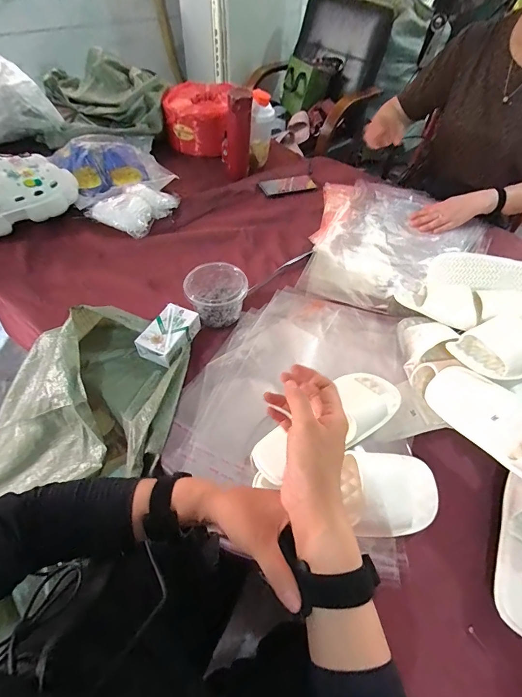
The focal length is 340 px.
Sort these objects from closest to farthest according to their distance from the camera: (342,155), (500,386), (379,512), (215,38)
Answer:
(379,512) → (500,386) → (215,38) → (342,155)

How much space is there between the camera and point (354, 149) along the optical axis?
203.7cm

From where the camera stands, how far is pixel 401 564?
433 millimetres

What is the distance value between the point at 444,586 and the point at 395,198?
34.45 inches

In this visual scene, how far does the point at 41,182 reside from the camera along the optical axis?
2.481 ft

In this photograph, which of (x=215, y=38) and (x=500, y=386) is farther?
(x=215, y=38)

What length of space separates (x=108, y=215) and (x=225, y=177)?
40.2 cm

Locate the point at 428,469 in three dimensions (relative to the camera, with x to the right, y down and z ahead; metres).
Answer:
(0.239, 0.172, 0.487)

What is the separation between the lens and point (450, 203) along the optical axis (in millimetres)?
865

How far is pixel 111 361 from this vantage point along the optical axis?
0.594 m

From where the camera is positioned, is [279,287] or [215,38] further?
[215,38]

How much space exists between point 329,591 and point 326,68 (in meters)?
1.897

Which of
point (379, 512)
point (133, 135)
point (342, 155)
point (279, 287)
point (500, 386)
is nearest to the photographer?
point (379, 512)

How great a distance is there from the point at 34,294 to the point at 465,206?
39.34 inches

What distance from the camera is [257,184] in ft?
3.094

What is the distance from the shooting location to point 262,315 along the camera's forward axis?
666 mm

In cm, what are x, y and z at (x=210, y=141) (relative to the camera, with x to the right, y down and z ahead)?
(-15.2, -61.8, 102.1)

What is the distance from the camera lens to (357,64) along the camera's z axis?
1504 mm

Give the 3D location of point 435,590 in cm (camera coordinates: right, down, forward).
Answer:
(21.8, 30.2, 42.7)

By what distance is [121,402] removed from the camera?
56.1cm

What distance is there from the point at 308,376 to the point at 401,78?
6.562ft

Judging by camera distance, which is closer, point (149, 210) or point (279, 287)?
point (279, 287)

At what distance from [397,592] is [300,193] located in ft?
2.923
